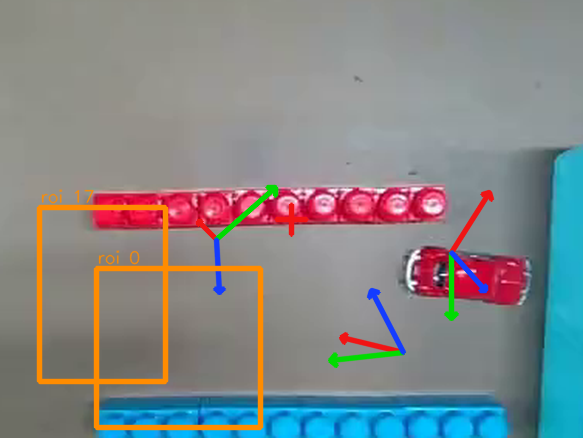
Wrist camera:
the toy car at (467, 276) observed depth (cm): 56
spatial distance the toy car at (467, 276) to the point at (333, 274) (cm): 12
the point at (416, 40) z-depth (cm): 58
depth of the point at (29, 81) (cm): 55
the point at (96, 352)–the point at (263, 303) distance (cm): 17
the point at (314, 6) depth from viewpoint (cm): 57
